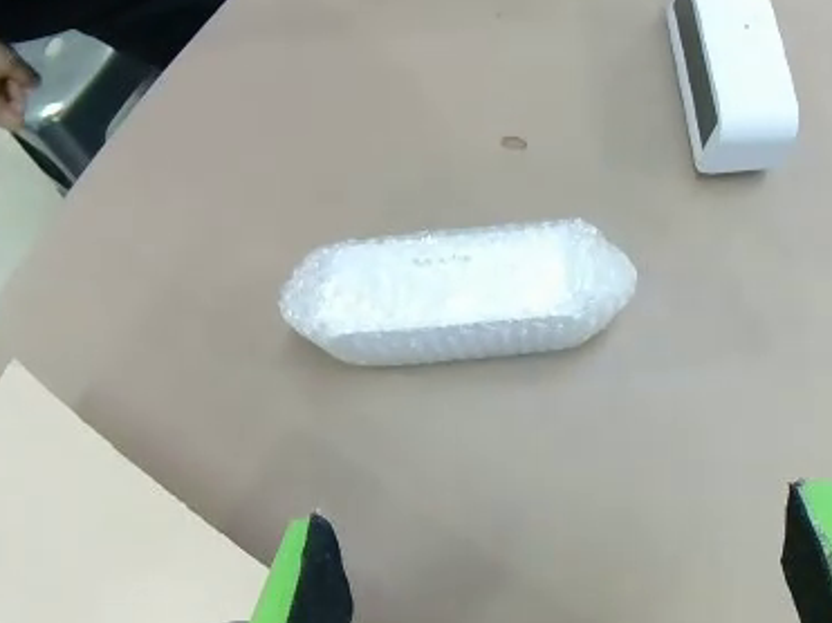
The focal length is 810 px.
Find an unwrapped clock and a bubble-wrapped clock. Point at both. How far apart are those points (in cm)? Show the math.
Unwrapped clock: at (734, 57), depth ≈ 44.2 cm
Bubble-wrapped clock: at (460, 294), depth ≈ 39.5 cm
Difference across the image ≈ 20.3 cm
Depth difference = 44.2 - 39.5 = 4.7 cm
Total distance = √(difference across the image² + depth difference²) = √(20.3² + 4.7²) = 20.8 cm
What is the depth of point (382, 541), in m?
0.437
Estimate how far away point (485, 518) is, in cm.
44.0
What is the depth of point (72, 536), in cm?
33.3
